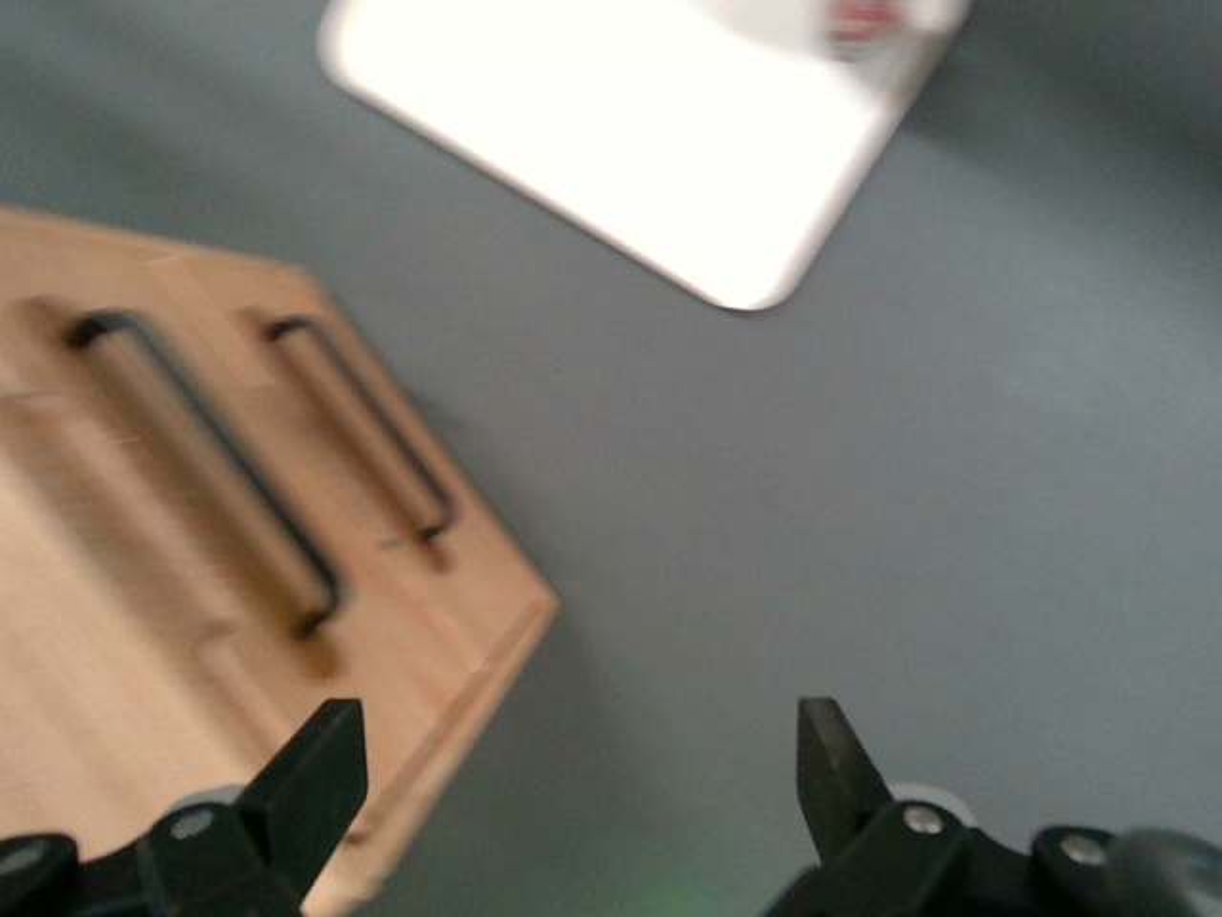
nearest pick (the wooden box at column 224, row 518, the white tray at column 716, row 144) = wooden box
